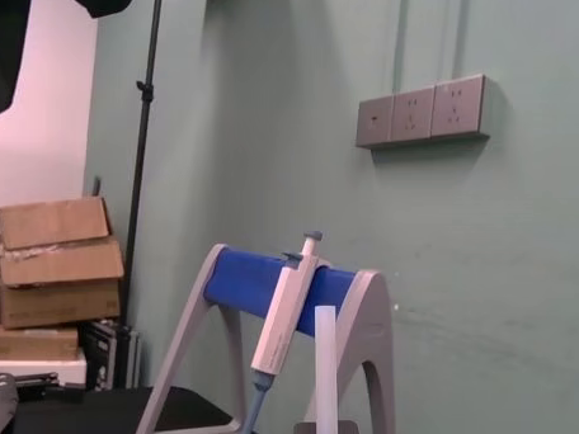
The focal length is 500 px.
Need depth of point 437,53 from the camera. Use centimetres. 87.9 cm
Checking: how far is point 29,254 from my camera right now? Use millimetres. 1716 mm
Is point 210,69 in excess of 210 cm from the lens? no
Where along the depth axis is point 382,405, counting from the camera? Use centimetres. 45.4 cm
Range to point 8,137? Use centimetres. 244.6 cm
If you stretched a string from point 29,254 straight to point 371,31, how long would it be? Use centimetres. 136.0 cm
